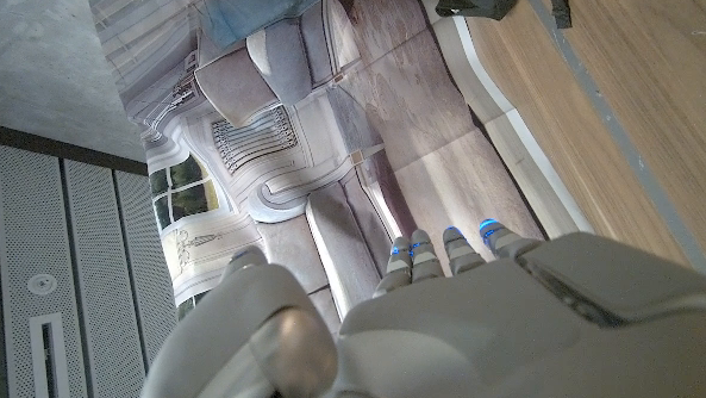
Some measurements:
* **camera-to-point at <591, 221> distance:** 36 cm
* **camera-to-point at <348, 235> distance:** 53 cm
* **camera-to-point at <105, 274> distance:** 113 cm
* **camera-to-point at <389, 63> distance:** 56 cm
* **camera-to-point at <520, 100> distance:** 42 cm
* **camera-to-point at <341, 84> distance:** 60 cm
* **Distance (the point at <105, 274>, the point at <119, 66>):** 81 cm
